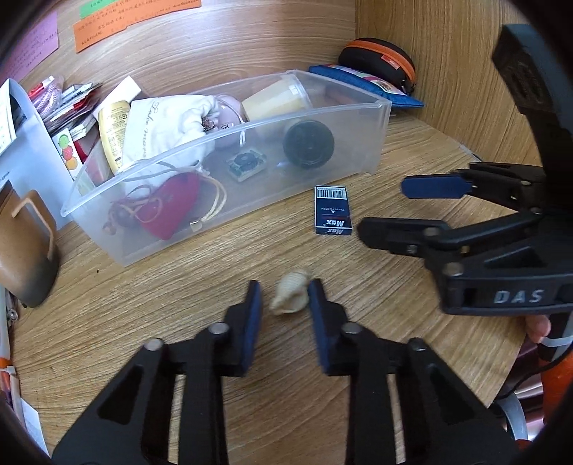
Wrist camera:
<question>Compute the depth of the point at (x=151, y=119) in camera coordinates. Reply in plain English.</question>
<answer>It's roughly 153mm from the lens.</answer>
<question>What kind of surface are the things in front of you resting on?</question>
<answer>A wooden tabletop</answer>
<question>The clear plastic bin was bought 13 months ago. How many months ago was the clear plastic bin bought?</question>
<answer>The clear plastic bin was bought 13 months ago.</answer>
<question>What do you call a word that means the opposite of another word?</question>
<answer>An antonym</answer>
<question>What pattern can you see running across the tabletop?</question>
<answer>Wood grain lines</answer>
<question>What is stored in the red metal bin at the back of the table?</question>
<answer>The bin at the back isn't red metal; it's clear plastic, and it holds a mix of items including a white cloth.</answer>
